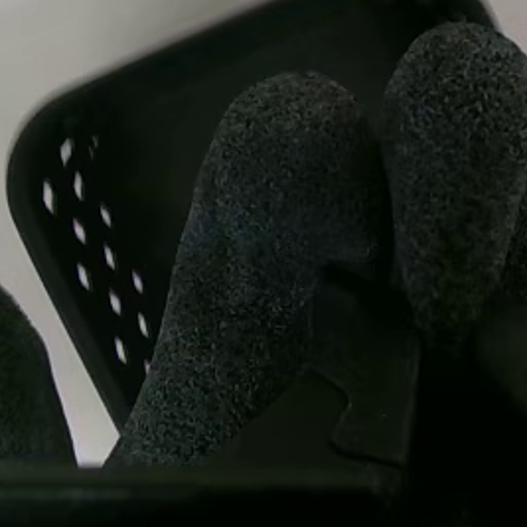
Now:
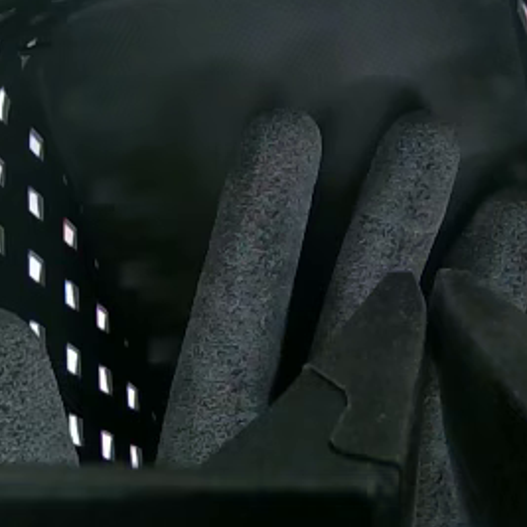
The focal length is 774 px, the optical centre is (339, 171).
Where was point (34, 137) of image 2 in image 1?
[104, 209]
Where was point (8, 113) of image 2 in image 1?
[84, 191]
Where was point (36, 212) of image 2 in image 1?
[111, 262]
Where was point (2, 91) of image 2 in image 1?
[78, 175]
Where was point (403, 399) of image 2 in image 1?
on the gripper
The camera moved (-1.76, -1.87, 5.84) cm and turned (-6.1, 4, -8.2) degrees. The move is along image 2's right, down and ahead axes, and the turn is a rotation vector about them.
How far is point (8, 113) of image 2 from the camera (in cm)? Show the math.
Match in image 1: (84, 191)
Lens distortion: small
With the camera's turn undone = (84, 191) rotated by (6.1, -4, 8.2) degrees = (27, 66)
Parallax in y = 66 − 113 = -47 px
Pixels from centre = 66 − 171 = -105 px
Depth = (focal length × move down − pixels from centre × move ahead) / parallax = (774 × (-1.87) − (-105) × 5.84) / (-47) = (-1447.38 − (-613.2)) / (-47) = -834.18 / (-47) = 17.7 cm
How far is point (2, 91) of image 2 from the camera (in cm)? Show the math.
Match in image 1: (78, 175)
Lens distortion: small
With the camera's turn undone = (78, 175) rotated by (6.1, -4, 8.2) degrees = (22, 49)
Parallax in y = 49 − 91 = -42 px
Pixels from centre = 49 − 171 = -122 px
Depth = (focal length × move down − pixels from centre × move ahead) / parallax = (774 × (-1.87) − (-122) × 5.84) / (-42) = (-1447.38 − (-712.48)) / (-42) = -734.9 / (-42) = 17.5 cm
